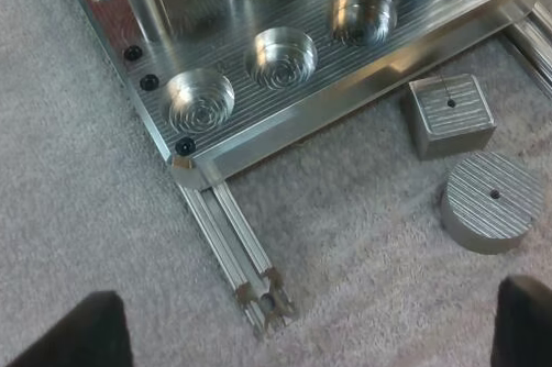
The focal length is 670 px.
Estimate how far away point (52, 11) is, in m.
0.44
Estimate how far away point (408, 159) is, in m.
0.38
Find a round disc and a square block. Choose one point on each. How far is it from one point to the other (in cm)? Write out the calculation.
Round disc: at (490, 201), depth ≈ 34.1 cm
Square block: at (450, 114), depth ≈ 36.1 cm
Offset in the image plane ≈ 4.7 cm
Depth offset = 36.1 - 34.1 = 2.0 cm
Distance = sqrt(offset in the image plane^2 + depth offset^2) = sqrt(4.7^2 + 2.0^2) = 5.1 cm
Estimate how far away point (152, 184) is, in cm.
38.3
